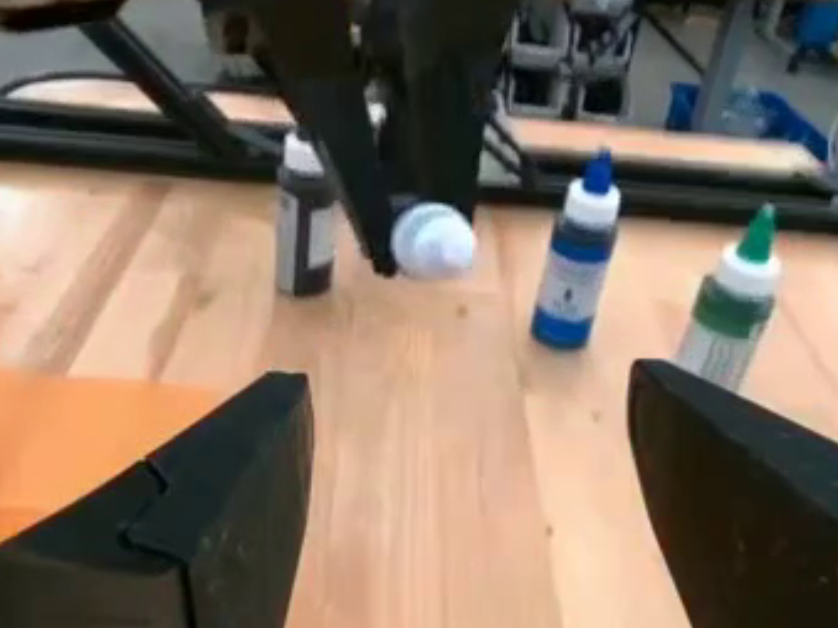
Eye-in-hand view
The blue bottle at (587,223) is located 316 millimetres from the end effector's fingertips.
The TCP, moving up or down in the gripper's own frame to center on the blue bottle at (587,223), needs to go 74 millimetres down.
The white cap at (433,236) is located 68 millimetres from the end effector's fingertips.
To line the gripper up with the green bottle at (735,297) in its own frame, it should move 144 millimetres right and 93 millimetres down.
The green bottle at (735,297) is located 297 millimetres from the end effector's fingertips.
